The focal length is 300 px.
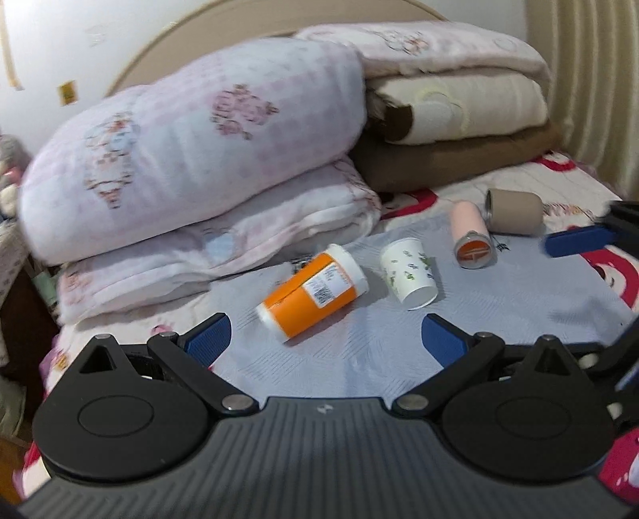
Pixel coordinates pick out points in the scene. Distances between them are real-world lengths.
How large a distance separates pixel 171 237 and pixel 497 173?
28.73 inches

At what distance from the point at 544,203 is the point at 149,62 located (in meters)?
1.124

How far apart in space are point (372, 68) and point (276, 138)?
0.265 metres

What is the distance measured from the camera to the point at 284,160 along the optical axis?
41.1cm

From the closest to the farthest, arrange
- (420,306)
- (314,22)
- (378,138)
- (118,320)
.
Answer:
1. (420,306)
2. (118,320)
3. (378,138)
4. (314,22)

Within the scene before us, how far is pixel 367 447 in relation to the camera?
0.046 meters

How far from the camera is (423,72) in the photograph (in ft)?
1.678

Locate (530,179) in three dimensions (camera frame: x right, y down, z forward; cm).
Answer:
(52.3, -16.7, 60.4)

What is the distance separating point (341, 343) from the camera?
1.207 feet

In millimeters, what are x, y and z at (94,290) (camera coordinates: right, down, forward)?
(-391, 76, 394)

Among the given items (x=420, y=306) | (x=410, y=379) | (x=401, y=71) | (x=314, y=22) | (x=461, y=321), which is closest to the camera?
(x=410, y=379)

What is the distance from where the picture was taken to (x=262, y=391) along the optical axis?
333mm

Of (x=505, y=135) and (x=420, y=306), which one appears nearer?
(x=420, y=306)

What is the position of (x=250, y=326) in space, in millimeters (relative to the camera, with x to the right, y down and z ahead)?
(-106, 118, 414)

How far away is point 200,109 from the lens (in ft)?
1.125

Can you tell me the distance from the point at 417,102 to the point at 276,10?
0.548 m

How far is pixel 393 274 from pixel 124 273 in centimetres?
41.9

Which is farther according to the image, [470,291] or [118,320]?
[118,320]

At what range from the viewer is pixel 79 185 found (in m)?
0.322

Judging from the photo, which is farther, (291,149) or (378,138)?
(378,138)

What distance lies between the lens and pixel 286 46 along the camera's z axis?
37.9 cm

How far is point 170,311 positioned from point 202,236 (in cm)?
15.2

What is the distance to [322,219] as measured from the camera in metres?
0.465
